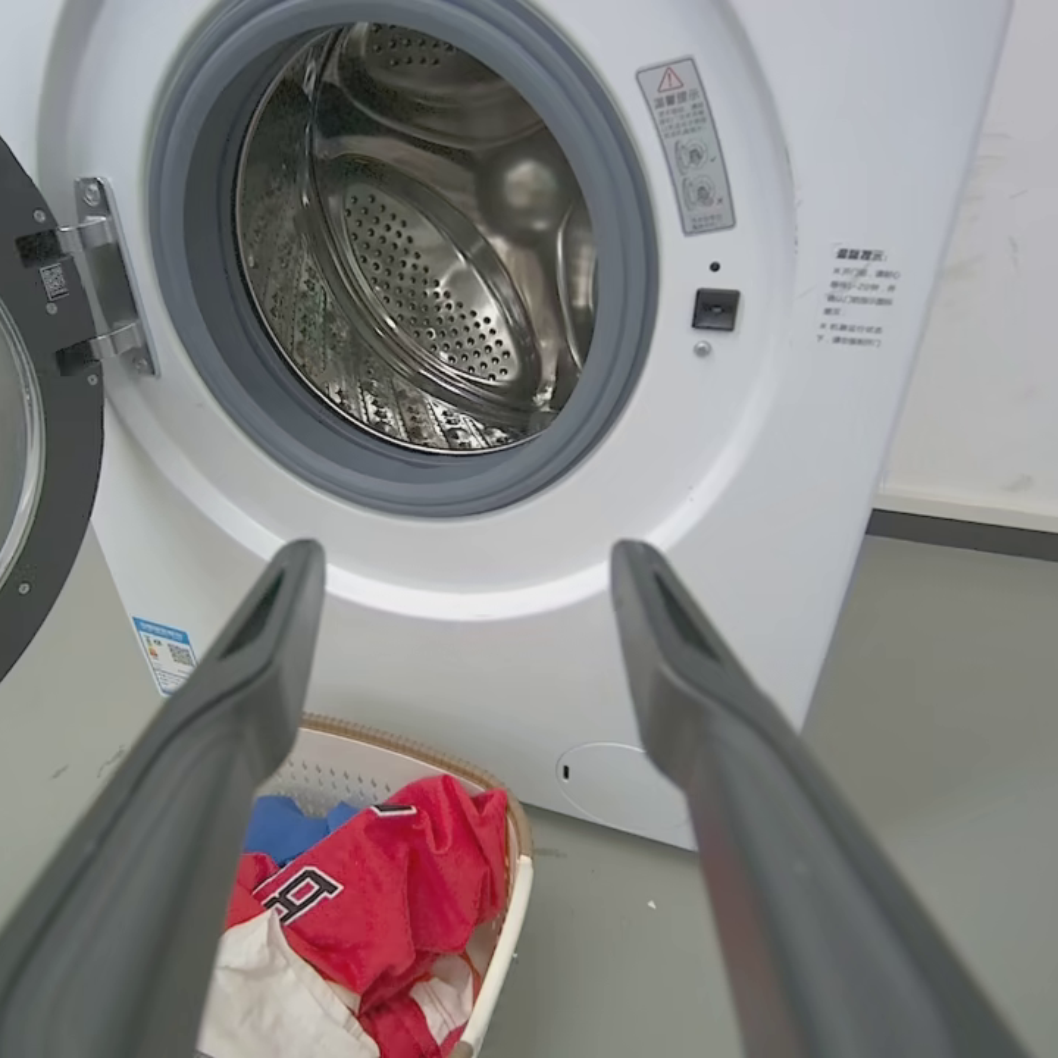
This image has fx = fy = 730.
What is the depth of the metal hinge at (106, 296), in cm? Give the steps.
Real span ≈ 12.4 cm
Opposite edges: (76, 181), (123, 361)
Apparent span = √((123 − 76)² + (361 − 181)²) = 186 px
Depth = focal length × real span ÷ apparent span = 730 × 12.4 ÷ 186 = 48.7 cm
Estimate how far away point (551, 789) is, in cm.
62.9
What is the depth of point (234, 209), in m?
0.527
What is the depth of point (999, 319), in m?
0.827
